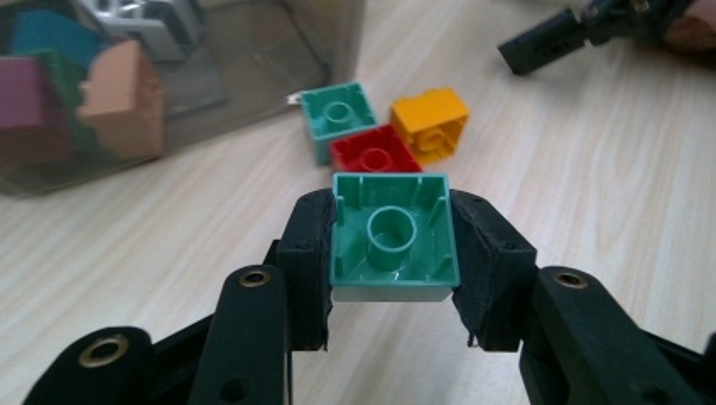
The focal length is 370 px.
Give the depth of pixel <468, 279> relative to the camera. Around 0.084m.
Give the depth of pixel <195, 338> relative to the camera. Around 0.067m.
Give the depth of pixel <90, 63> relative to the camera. Around 0.133m.
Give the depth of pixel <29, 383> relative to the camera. Around 0.136m.
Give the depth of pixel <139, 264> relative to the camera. Around 0.160m.
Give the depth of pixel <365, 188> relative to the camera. Around 0.101m.
